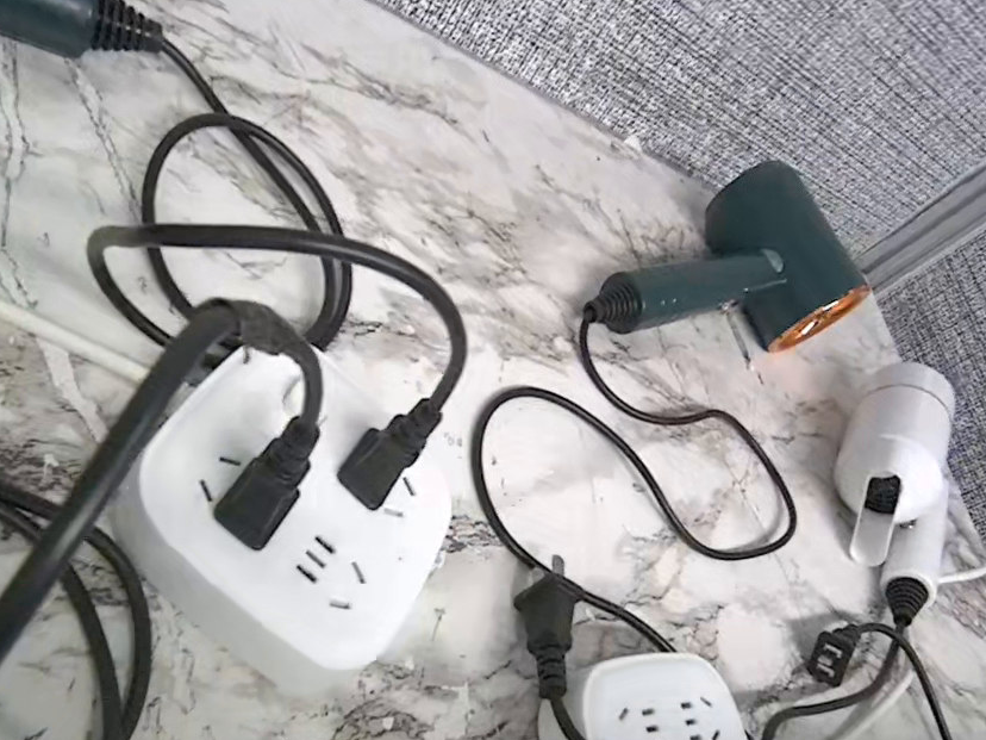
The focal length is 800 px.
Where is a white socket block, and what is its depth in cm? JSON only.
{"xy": [307, 605], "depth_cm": 24.3}
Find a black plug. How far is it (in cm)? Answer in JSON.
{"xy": [260, 497], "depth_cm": 23.3}
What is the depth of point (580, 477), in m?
0.394
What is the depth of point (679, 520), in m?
0.430
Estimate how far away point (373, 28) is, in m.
0.449
